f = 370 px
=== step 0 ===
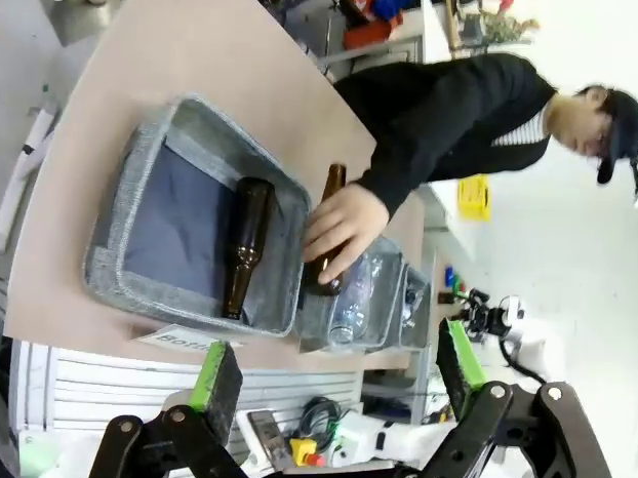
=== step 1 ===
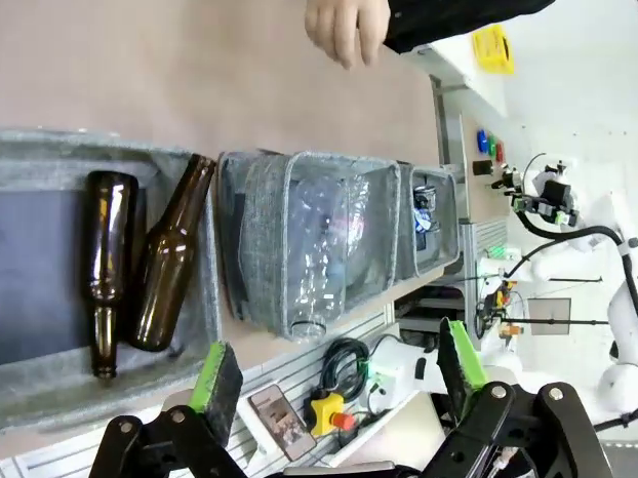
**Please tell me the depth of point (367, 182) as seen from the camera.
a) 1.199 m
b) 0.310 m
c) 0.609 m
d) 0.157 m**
c)

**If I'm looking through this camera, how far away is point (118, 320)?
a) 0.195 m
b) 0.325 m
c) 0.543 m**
b)

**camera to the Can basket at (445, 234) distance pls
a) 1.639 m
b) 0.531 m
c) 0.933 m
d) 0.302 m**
c)

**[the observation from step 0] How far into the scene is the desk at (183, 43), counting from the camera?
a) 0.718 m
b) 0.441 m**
b)

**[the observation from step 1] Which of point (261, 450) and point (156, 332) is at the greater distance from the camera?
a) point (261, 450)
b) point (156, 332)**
a)

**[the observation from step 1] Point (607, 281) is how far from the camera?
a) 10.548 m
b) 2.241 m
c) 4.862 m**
b)

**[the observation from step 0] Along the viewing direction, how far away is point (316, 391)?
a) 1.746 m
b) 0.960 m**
b)

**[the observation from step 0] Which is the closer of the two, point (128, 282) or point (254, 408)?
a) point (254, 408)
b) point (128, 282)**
b)

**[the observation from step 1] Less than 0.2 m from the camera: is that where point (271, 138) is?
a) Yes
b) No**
b)

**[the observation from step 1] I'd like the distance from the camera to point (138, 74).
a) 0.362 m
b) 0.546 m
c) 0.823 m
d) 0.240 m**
a)

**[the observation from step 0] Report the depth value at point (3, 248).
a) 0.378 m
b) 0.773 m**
b)

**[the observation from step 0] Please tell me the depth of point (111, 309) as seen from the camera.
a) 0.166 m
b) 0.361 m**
b)

